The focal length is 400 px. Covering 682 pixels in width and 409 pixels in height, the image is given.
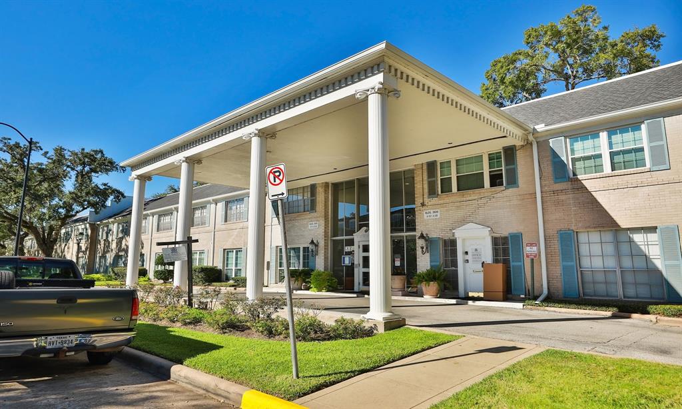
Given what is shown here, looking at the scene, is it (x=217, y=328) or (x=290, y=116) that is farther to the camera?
(x=290, y=116)

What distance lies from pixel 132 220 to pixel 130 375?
1381 centimetres

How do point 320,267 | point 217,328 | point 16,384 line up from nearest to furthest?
point 16,384 < point 217,328 < point 320,267

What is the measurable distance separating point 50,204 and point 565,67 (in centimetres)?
4456

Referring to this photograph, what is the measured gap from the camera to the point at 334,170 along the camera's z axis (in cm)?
1866

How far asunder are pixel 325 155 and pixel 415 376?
38.7 feet

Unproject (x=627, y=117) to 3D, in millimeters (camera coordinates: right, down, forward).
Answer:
(8107, -2457, 11188)

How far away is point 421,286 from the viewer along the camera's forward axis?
49.1 ft

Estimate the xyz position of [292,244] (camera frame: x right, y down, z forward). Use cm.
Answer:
(-261, 214, 2139)

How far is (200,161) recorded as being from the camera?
15977mm

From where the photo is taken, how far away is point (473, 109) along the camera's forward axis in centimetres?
1097

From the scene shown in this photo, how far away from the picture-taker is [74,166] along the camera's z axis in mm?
36094

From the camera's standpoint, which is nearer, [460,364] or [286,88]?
[460,364]

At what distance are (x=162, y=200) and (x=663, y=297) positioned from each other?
33543mm

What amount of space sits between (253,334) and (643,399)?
6.25 meters

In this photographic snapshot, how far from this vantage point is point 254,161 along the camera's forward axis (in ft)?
39.7

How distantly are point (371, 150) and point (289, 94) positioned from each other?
3.61 meters

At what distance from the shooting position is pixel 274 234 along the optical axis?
70.8ft

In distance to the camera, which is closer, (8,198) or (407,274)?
(407,274)

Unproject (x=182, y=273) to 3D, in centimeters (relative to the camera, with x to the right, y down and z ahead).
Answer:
(-583, 253, 1452)

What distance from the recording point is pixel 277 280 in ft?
70.1

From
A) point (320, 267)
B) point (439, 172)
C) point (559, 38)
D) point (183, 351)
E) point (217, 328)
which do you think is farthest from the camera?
point (559, 38)

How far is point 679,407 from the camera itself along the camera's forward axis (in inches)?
150
